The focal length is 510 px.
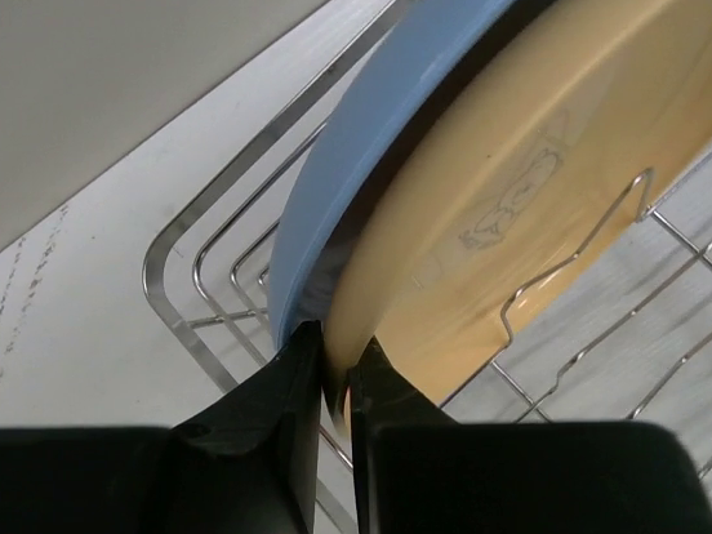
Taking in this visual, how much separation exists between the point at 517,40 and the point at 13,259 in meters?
0.352

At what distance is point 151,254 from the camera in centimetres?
31.7

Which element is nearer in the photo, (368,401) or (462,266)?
(368,401)

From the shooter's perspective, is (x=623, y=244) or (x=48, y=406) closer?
(x=623, y=244)

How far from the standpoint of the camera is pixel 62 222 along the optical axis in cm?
32.6

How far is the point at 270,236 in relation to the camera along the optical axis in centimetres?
30.6

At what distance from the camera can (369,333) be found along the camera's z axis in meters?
0.113

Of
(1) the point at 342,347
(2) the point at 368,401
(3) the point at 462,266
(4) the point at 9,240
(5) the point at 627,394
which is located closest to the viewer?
(2) the point at 368,401

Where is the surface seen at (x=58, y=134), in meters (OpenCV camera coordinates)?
(-0.168, -0.075, 0.285)

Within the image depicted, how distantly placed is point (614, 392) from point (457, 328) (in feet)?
0.428

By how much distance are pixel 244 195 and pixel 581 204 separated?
195mm

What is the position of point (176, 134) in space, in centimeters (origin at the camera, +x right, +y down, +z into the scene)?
(-11.3, -8.3, 31.9)

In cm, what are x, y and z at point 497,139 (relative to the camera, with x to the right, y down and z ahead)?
(2.4, -2.2, 8.7)

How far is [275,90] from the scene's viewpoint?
1.022ft

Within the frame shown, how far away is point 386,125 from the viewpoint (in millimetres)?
94

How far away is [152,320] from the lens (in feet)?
1.030

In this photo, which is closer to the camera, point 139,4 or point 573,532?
point 573,532

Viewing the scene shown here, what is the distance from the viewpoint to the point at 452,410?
285 mm

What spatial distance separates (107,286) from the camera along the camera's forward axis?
1.048 ft

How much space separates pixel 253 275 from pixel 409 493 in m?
0.284

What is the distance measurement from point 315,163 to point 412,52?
3.1 cm

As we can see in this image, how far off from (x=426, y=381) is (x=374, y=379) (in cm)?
11.1

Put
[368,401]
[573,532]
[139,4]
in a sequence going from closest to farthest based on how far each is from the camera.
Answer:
[573,532] < [368,401] < [139,4]
